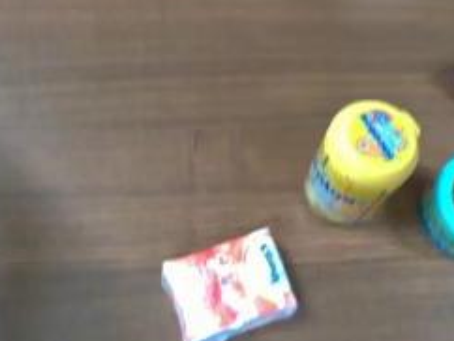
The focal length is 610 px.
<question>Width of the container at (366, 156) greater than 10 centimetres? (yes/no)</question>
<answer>No.</answer>
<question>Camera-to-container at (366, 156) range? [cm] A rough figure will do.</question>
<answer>36</answer>
